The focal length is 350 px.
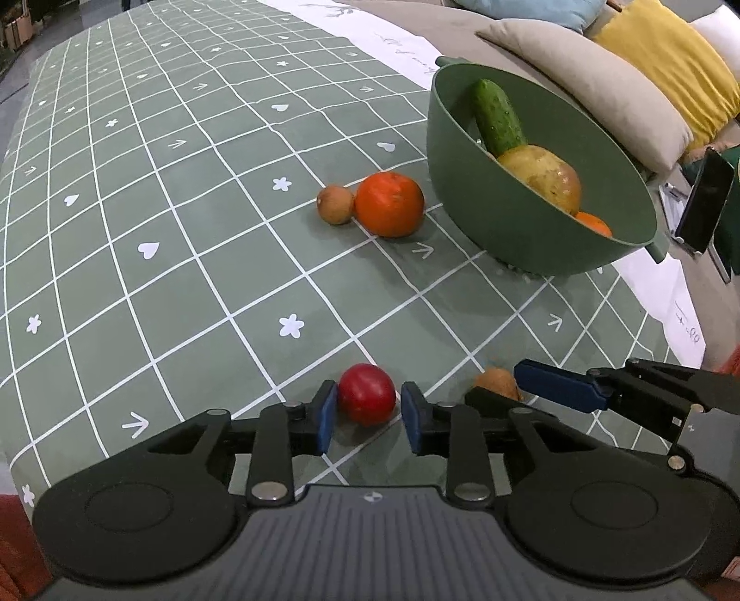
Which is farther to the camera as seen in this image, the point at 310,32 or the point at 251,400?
the point at 310,32

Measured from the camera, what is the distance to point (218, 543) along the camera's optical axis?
4.1 centimetres

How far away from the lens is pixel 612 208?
0.237 meters

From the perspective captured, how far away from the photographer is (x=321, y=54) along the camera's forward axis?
336 mm

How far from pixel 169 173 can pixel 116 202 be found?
45mm

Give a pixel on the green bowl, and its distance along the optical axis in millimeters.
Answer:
(508, 241), 192 millimeters

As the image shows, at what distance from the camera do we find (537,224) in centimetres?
16.6

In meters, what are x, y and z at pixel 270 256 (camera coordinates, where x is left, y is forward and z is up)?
(0.060, 0.196, 0.031)

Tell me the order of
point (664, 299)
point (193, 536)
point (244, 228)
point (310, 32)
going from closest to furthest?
point (193, 536), point (244, 228), point (664, 299), point (310, 32)

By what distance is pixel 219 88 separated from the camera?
0.268 metres

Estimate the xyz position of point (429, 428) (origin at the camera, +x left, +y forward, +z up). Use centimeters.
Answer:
(-1.8, 10.4, -3.8)

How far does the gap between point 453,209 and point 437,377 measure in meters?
0.108

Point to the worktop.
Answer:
[184, 277]

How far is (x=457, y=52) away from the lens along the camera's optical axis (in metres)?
0.436

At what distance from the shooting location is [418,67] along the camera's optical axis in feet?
1.206

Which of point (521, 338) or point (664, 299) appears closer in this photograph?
point (521, 338)

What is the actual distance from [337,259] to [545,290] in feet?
0.495

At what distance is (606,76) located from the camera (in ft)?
1.263

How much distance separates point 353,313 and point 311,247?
0.050 meters
